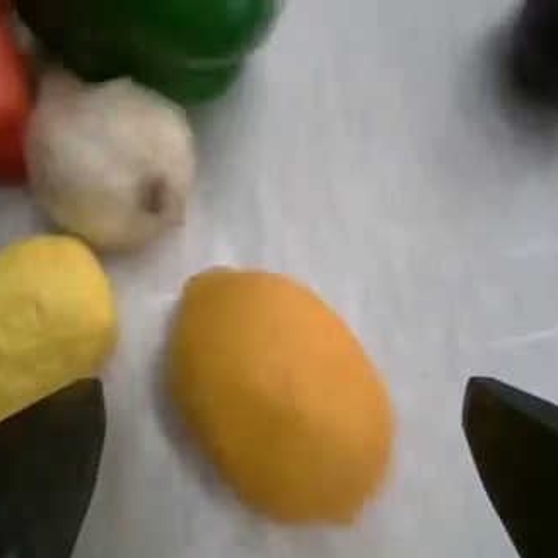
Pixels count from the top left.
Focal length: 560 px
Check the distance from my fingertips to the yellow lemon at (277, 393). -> 27 millimeters
